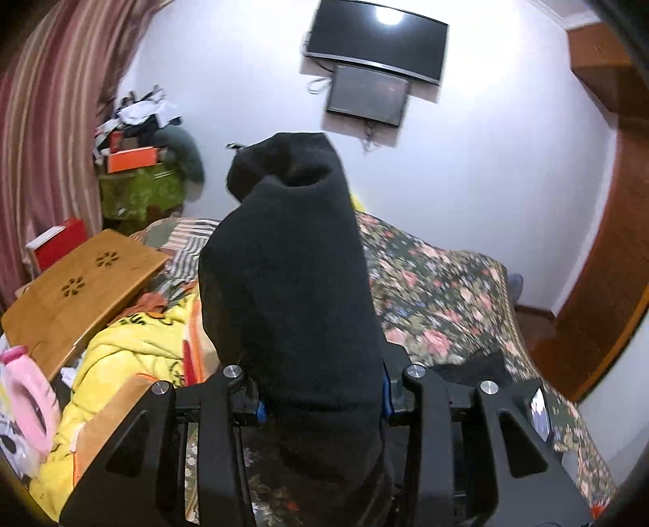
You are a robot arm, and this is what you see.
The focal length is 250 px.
Report the depth value at pixel (162, 113). Report lengths in inches. Answer in a sentence.
=> The distance from the camera to pixel (162, 113) is 37.9 inches.
Of pixel (400, 391) and pixel (124, 199), which sits deeper in the scene? Answer in a sentence.
=> Between pixel (400, 391) and pixel (124, 199), the greater distance from the camera belongs to pixel (124, 199).
How far does the camera sit from pixel (453, 166) (inches)? Answer in a sentence.
=> Judging by eye, pixel (453, 166) is 48.3 inches from the camera.
Between pixel (164, 162) and pixel (180, 241), which is at greater depth? Answer in a sentence.
=> In this photo, of pixel (164, 162) and pixel (180, 241), the more distant one is pixel (164, 162).
So is pixel (379, 146) further from the camera than 100 inches, would you say? (yes/no)
=> no
